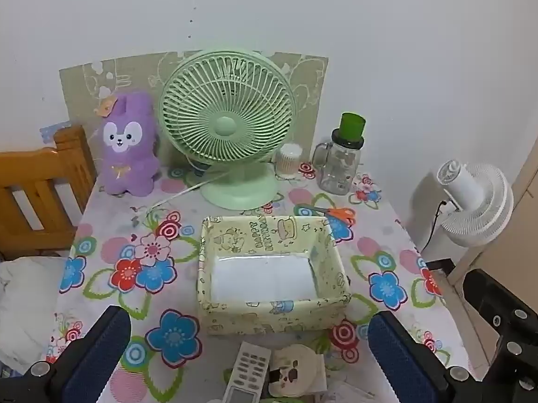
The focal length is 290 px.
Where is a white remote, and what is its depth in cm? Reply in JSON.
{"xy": [240, 402], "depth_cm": 30.5}
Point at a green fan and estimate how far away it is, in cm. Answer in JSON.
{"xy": [227, 105], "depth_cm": 38.3}
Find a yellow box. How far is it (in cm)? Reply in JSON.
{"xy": [224, 235], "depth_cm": 45.6}
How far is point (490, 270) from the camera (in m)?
1.045
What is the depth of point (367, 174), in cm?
71.7
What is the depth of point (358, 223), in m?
0.583
